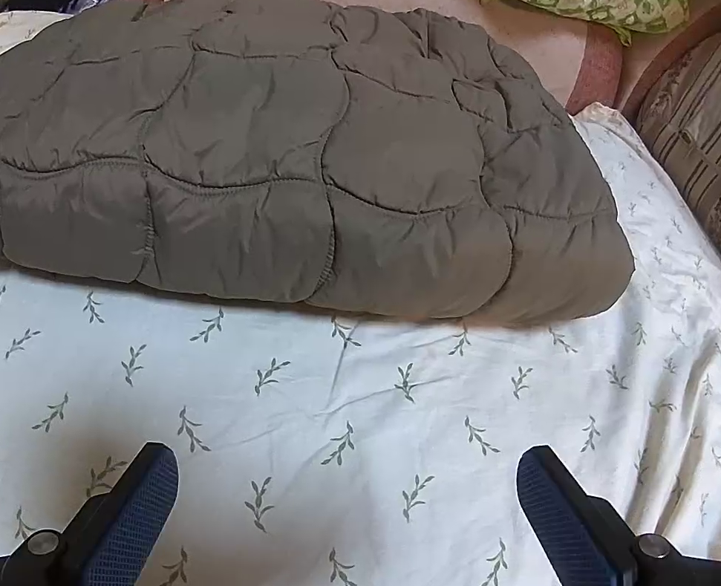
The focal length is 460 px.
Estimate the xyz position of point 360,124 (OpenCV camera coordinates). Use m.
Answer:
(0.000, -0.096, 0.247)

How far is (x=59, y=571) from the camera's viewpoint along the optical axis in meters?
0.056

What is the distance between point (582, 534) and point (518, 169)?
232mm

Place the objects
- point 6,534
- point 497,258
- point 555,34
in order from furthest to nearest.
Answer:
1. point 555,34
2. point 497,258
3. point 6,534

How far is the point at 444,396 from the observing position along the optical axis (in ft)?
0.833

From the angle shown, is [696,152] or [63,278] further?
[696,152]

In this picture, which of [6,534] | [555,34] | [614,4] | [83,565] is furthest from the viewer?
[555,34]

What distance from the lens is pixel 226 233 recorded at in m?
0.217

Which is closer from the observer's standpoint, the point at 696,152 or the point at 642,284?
the point at 642,284

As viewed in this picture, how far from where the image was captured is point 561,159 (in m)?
0.271

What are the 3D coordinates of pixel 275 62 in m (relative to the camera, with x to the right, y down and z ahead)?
(-0.050, -0.140, 0.248)

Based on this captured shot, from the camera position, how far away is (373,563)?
0.600 feet

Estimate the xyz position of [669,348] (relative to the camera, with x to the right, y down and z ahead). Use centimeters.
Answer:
(26.0, 4.3, 31.8)

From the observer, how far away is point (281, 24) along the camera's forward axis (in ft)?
0.935

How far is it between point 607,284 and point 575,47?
20.11 inches

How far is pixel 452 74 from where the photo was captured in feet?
1.052

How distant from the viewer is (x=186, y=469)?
7.62 inches

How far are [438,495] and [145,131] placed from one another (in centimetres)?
24.1

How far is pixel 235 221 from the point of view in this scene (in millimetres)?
216

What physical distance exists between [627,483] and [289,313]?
0.233m

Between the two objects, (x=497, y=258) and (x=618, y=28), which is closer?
(x=497, y=258)

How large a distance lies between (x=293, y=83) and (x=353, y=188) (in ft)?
0.254

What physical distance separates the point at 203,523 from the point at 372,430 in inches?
3.88
